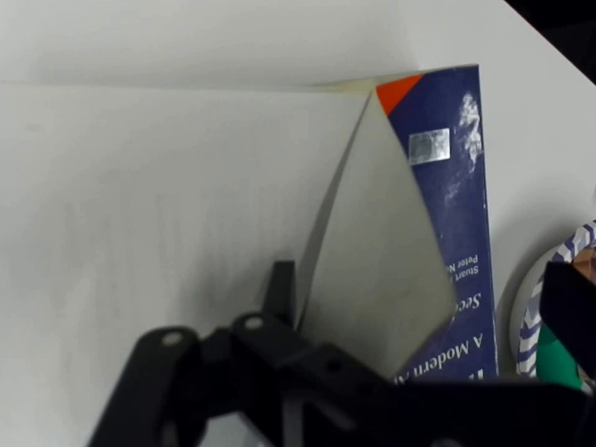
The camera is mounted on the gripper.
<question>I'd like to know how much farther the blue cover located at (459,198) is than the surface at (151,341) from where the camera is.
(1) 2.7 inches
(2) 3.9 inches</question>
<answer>2</answer>
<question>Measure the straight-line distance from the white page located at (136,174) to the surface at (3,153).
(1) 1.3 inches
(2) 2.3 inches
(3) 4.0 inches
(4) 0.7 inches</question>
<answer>1</answer>
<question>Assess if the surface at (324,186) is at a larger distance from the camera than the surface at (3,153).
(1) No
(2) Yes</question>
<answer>2</answer>
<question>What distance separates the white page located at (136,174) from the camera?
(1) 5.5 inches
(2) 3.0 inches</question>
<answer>1</answer>
